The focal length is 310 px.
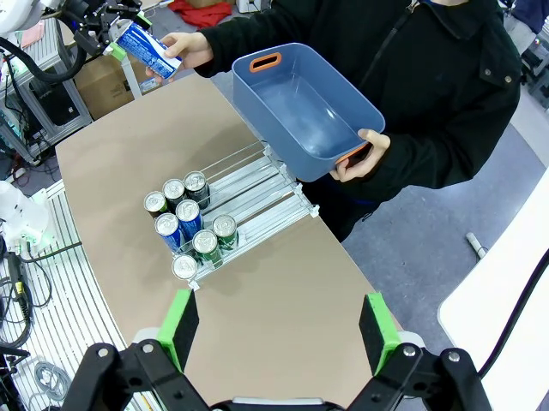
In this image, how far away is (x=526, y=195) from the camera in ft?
6.606

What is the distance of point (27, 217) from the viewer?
0.769m

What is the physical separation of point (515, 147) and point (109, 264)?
10.471ft

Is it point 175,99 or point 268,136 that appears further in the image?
point 175,99

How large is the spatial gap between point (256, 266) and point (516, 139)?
9.821 feet

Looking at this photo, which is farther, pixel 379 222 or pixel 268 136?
pixel 379 222

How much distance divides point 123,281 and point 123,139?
1.471ft

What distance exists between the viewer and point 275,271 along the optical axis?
748 mm

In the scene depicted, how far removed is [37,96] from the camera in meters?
1.457

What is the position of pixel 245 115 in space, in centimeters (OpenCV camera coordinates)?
(-5.6, -20.2, 60.4)

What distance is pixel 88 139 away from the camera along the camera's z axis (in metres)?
0.873

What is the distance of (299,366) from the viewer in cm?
65.9

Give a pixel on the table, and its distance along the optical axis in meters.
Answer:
(283,292), 0.729 meters

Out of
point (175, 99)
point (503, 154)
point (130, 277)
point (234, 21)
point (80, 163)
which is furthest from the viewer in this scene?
point (503, 154)

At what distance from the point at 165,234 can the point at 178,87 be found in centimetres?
60.6

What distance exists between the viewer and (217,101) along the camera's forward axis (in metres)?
0.956

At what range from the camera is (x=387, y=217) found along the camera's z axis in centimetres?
184.4

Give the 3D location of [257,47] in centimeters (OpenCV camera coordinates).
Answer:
(-3.5, -38.3, 63.5)
